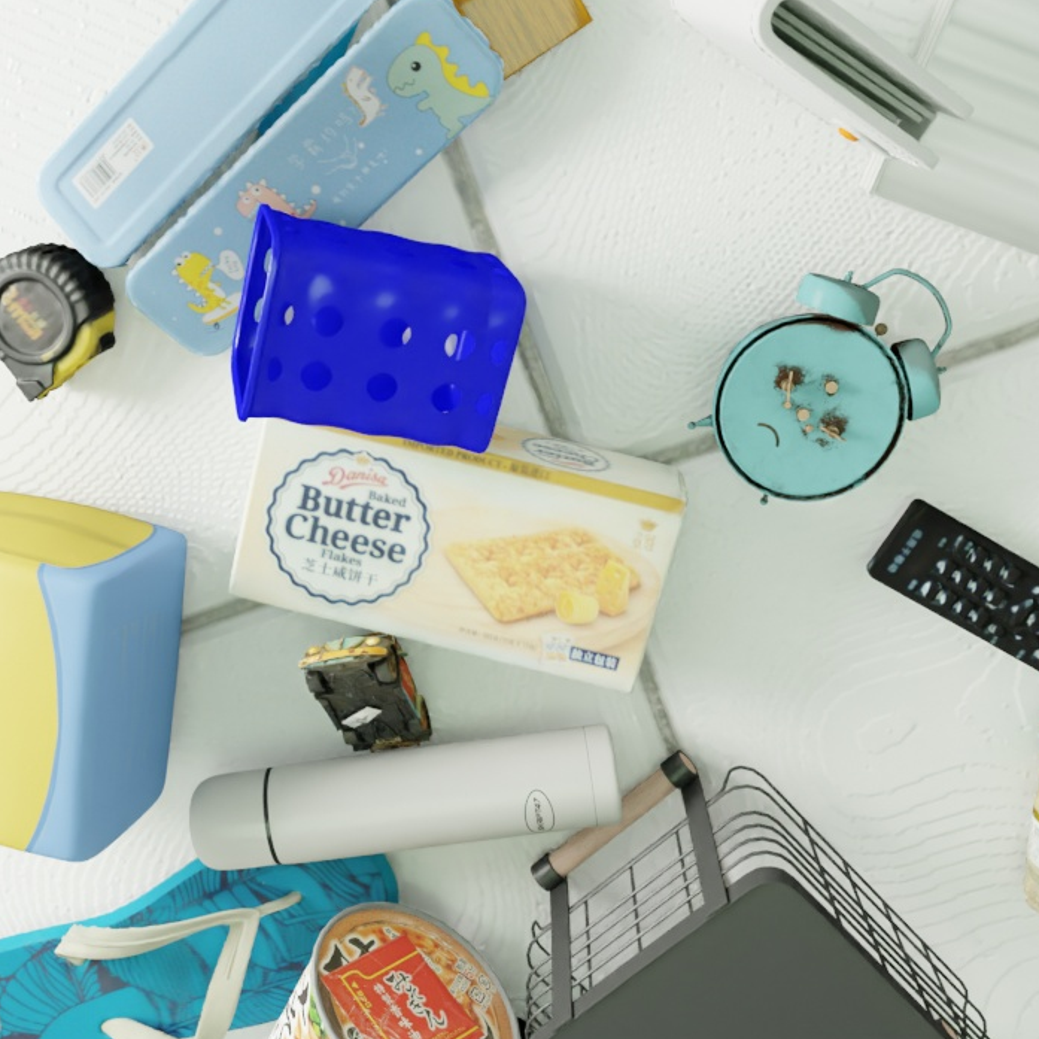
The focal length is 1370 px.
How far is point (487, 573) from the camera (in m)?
0.648
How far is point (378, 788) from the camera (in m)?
0.694
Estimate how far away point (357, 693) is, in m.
0.679
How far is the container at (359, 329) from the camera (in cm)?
62.1
